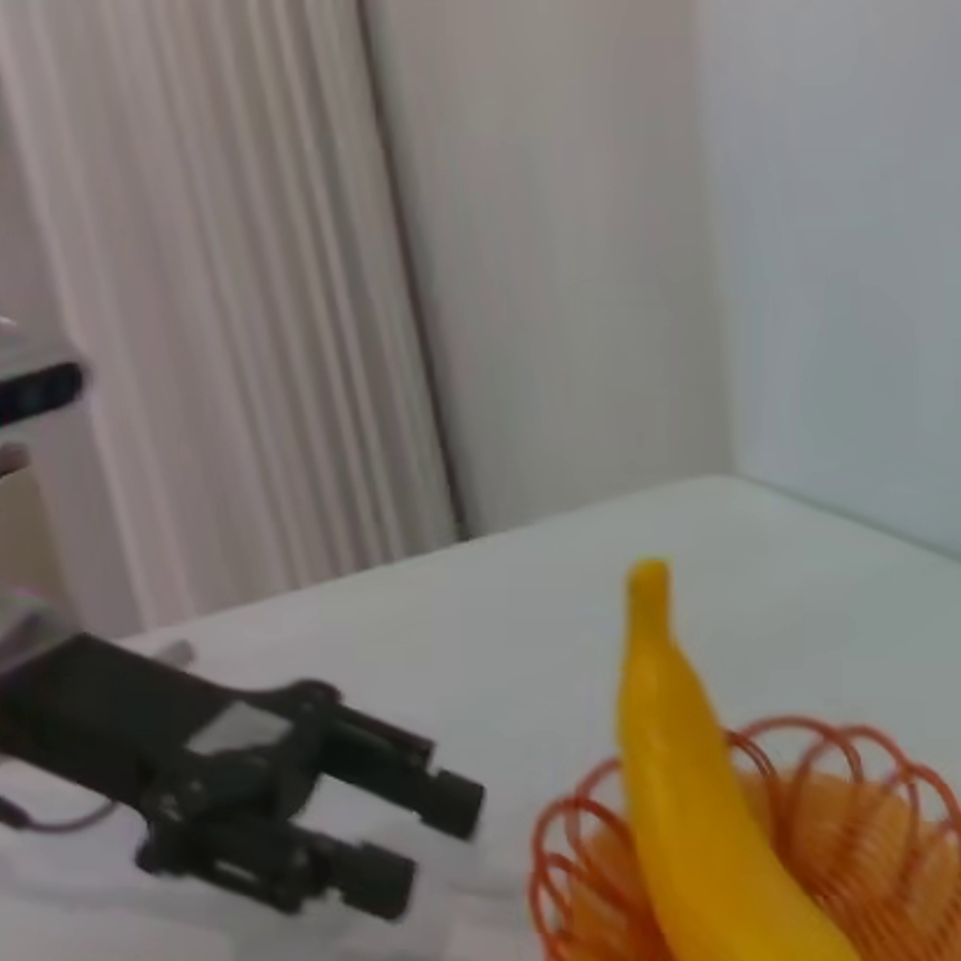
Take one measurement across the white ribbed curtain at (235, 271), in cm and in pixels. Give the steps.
True size ≈ 35.1 cm
Opposite edges: (64, 315), (394, 232)
Size in the image = sqrt((394 - 64)^2 + (315 - 232)^2) = 340 px
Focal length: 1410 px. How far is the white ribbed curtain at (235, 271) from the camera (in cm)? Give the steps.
Distance from the camera = focal length * true size / size in the image = 1410 * 35.1 / 340 = 145.6 cm
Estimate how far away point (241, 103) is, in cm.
143.7
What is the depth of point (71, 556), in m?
1.77
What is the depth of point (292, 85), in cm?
144.9
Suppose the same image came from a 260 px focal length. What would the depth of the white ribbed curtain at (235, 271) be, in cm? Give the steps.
Distance from the camera = focal length * true size / size in the image = 260 * 35.1 / 340 = 26.8 cm
